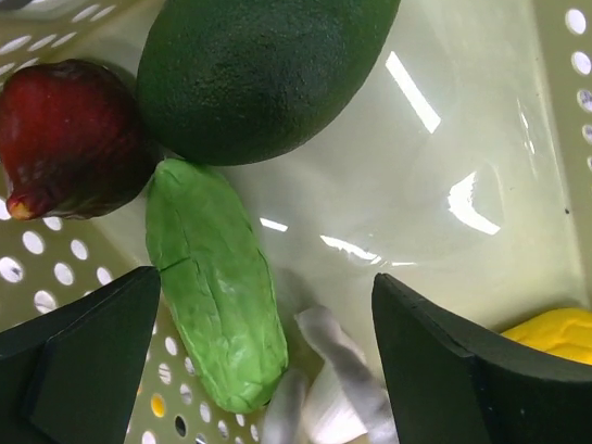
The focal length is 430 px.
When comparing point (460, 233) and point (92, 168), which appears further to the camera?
point (460, 233)

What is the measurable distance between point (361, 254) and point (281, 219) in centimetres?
4.3

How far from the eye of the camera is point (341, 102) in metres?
0.126

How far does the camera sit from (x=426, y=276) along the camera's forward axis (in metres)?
0.215

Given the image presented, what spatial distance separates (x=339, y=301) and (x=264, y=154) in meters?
0.110

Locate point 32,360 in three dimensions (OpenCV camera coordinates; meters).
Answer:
(-0.047, 0.025, 0.073)

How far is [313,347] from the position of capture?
0.185m

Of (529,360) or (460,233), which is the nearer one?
(529,360)

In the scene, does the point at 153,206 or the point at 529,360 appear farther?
the point at 153,206

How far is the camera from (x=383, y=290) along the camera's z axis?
0.129 m

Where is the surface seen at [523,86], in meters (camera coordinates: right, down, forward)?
(0.093, -0.055, 0.177)

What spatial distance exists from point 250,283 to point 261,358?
0.113 feet

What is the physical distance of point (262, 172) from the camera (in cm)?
17.6

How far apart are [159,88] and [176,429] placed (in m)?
0.122

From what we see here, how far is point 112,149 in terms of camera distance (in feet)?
0.423

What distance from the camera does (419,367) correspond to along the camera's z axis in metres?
0.096

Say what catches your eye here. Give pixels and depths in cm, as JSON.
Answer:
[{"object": "pebbly dark green fruit", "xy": [266, 51], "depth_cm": 10.8}]

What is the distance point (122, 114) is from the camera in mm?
130
